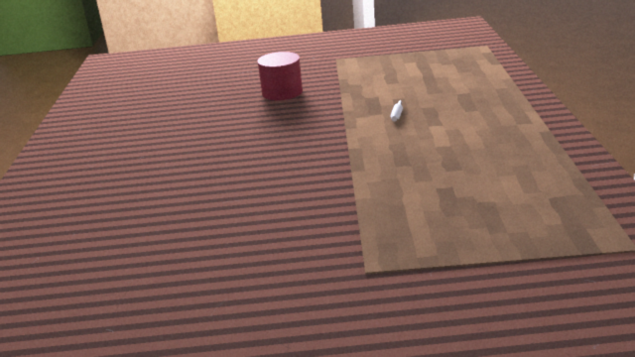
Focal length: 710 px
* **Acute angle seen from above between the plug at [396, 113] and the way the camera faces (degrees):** 17
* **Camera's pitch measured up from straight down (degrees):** 61
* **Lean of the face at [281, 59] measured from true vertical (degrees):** 89
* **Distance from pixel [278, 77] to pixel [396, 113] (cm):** 17.6
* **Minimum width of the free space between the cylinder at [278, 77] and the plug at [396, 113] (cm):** 14.4
